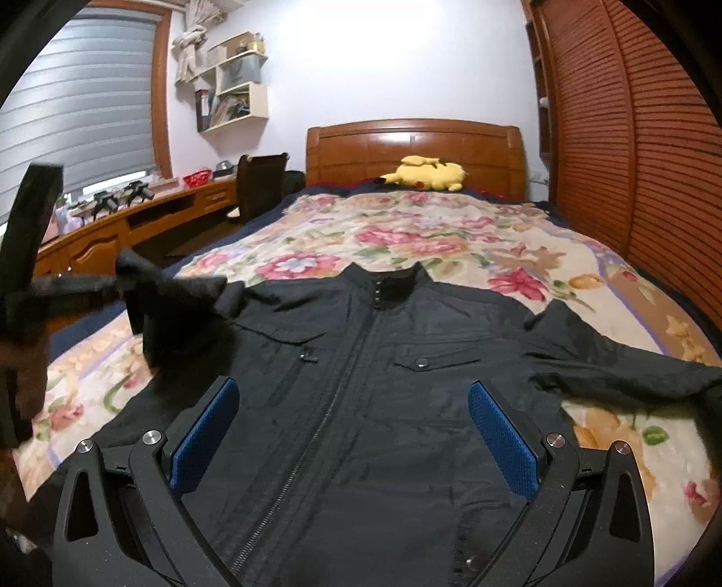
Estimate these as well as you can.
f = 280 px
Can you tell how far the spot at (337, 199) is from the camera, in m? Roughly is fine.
1.5 meters.

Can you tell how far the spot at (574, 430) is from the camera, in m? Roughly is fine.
0.2 meters.

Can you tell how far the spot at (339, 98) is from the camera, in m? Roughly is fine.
1.6 meters.

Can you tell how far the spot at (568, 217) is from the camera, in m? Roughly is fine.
1.0 meters.

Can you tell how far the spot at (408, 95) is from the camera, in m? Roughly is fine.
1.5 meters.

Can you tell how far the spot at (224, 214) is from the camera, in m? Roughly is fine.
1.7 meters.

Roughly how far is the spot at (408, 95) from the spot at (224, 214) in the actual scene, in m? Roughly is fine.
1.5 meters.

